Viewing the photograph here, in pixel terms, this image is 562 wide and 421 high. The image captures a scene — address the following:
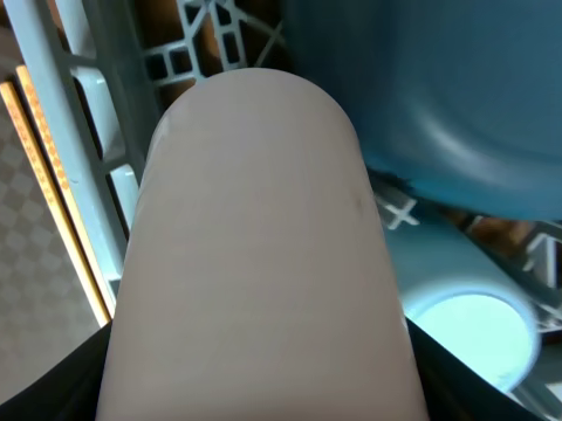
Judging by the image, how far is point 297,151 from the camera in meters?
0.088

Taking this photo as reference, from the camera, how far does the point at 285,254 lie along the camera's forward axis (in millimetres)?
72

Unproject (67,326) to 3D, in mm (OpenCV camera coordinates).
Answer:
(-146, 80, 246)

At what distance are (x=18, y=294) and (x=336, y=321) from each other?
254 mm

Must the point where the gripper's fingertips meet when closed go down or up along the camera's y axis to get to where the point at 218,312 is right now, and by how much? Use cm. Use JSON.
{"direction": "up", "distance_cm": 1.7}

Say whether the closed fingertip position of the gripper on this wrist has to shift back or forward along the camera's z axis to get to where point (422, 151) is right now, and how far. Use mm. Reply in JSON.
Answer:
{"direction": "forward", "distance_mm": 41}

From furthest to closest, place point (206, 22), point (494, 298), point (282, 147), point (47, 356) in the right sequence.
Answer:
point (47, 356)
point (206, 22)
point (494, 298)
point (282, 147)

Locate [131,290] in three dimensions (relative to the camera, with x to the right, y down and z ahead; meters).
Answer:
(-0.030, 0.016, 0.074)

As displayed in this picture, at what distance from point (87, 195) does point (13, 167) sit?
135mm

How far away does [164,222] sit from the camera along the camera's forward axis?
0.079 metres

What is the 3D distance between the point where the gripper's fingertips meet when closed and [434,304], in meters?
0.071

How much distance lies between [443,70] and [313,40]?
0.047m

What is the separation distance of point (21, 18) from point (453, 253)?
0.165 m

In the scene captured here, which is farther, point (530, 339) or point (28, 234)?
point (28, 234)

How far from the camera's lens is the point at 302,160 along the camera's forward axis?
87mm

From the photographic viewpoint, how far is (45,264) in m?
0.233

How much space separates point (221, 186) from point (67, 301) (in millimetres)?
218

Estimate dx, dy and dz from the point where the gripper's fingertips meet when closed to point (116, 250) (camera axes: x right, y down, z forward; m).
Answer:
(-0.049, -0.020, 0.036)

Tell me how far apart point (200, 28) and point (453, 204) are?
147mm

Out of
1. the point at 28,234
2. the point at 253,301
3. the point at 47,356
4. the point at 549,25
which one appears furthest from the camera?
the point at 47,356

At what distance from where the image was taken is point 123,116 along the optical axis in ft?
0.510

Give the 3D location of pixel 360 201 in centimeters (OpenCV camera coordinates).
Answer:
(1.8, -0.2, 9.0)

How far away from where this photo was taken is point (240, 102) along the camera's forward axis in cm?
9.4

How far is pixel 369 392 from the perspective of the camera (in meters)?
0.063

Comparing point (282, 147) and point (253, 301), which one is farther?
point (282, 147)

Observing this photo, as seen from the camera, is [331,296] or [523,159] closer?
[331,296]

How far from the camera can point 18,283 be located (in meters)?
0.235
